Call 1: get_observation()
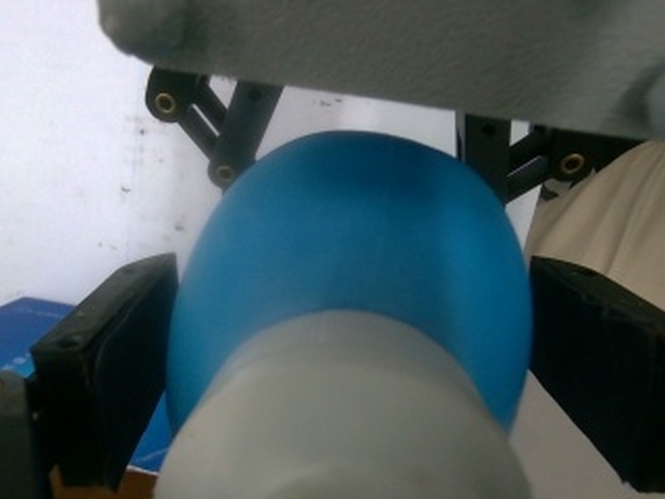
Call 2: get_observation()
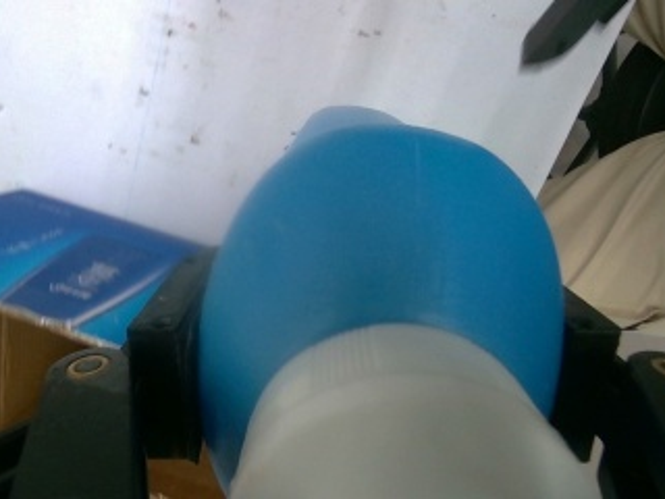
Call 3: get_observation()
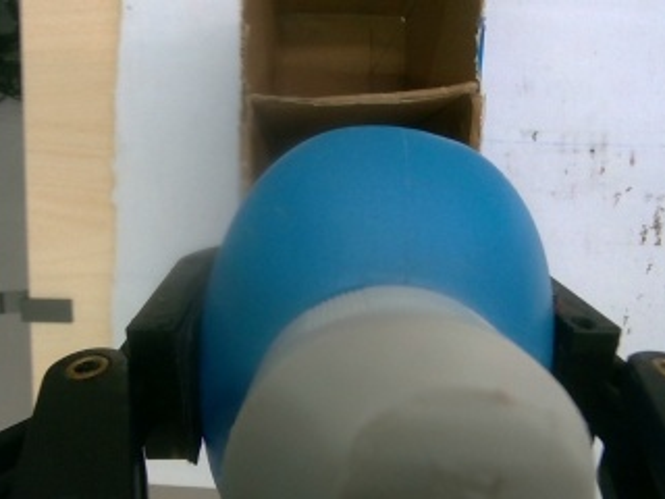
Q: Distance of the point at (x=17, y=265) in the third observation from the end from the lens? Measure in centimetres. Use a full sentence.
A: The point at (x=17, y=265) in the third observation from the end is at a depth of 35.4cm.
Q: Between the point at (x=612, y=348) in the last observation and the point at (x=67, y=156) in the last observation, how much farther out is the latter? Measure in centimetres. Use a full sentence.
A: Behind the point at (x=612, y=348) in the last observation, at a greater camera distance, sits the point at (x=67, y=156) in the last observation, by 27.1cm.
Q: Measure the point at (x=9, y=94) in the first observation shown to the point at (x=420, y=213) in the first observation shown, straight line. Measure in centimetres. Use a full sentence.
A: As the crow flies, the point at (x=9, y=94) in the first observation shown to the point at (x=420, y=213) in the first observation shown is 37.7cm.
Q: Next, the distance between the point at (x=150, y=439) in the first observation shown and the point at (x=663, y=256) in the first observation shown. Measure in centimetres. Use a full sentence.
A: In the real scene, the point at (x=150, y=439) in the first observation shown and the point at (x=663, y=256) in the first observation shown are separated by 44.9cm, point to point.
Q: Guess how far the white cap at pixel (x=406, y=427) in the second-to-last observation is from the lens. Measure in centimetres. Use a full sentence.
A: Measured from the camera, the white cap at pixel (x=406, y=427) in the second-to-last observation is 4.7cm away.
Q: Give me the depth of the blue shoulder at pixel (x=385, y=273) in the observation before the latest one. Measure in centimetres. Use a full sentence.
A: The blue shoulder at pixel (x=385, y=273) in the observation before the latest one has a depth from the camera of 6.8cm.
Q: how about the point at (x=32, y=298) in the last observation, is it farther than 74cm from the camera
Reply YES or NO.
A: NO
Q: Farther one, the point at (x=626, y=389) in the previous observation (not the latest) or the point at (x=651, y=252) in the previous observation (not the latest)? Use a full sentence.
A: In terms of distance to the camera, between the point at (x=626, y=389) in the previous observation (not the latest) and the point at (x=651, y=252) in the previous observation (not the latest) the larger belongs to the point at (x=651, y=252) in the previous observation (not the latest).
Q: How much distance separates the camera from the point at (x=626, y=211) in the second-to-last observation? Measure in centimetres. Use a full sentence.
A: From the lens, the point at (x=626, y=211) in the second-to-last observation is about 45.7cm away.
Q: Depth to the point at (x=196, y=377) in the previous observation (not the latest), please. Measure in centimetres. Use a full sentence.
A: The camera is separated from the point at (x=196, y=377) in the previous observation (not the latest) by 7.8cm.
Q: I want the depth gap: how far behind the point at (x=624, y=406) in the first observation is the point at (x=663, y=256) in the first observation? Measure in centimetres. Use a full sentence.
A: The point at (x=663, y=256) in the first observation is farther from the camera than the point at (x=624, y=406) in the first observation by 34.6cm.
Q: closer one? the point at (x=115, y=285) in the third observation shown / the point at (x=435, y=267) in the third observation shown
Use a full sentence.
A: In the comparison between the point at (x=115, y=285) in the third observation shown and the point at (x=435, y=267) in the third observation shown, the closer to the camera is the point at (x=435, y=267) in the third observation shown.
